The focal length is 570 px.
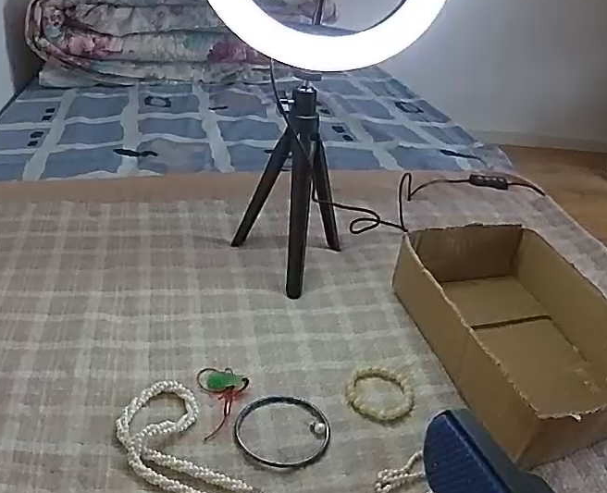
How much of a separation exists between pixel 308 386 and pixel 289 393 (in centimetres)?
1.9

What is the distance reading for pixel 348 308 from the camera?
56.2cm

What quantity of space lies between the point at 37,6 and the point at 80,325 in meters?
0.960

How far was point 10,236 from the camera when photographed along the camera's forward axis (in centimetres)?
60.1

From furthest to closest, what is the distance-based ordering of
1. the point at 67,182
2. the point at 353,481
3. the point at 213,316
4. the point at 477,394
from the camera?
the point at 67,182 → the point at 213,316 → the point at 477,394 → the point at 353,481

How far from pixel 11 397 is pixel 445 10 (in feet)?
6.244

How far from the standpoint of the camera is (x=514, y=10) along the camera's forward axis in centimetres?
191.2

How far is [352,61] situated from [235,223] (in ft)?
0.844

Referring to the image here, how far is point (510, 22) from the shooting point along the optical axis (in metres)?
1.932

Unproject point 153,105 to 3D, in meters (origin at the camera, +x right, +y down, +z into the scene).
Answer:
(-0.306, -0.295, 1.134)

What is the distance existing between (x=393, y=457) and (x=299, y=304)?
20.0cm

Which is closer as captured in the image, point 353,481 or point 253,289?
point 353,481

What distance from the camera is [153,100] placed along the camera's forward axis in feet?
3.880

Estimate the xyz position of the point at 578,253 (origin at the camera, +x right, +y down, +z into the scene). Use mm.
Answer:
(372, 9, 702)

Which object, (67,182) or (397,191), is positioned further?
(397,191)

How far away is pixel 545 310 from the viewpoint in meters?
0.574

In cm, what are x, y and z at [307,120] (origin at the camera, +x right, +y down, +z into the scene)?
(0.6, -12.3, 55.5)

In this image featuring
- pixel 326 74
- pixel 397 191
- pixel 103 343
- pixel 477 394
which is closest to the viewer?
pixel 477 394

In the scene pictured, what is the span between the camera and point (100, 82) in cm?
125.7

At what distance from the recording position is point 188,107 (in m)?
1.137

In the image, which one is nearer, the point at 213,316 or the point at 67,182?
the point at 213,316

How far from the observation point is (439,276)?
598 mm

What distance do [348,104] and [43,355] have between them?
0.978 meters
